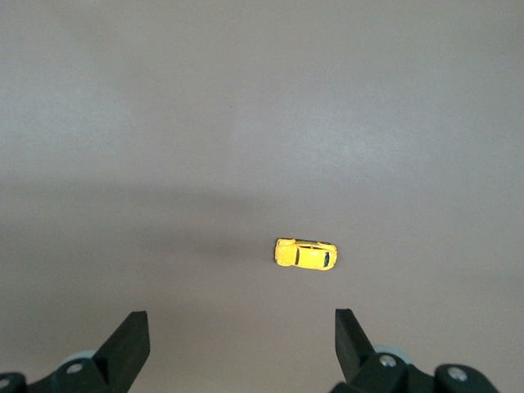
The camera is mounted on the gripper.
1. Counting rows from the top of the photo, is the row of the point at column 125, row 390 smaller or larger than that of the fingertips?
Larger.
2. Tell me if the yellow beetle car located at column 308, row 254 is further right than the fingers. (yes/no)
yes
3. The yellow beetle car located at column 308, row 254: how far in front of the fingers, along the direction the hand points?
14.5 in.
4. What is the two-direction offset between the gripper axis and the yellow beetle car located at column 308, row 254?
Right 3.5 in, down 3.1 in.
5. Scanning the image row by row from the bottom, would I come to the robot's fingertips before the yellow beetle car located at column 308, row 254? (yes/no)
Yes.
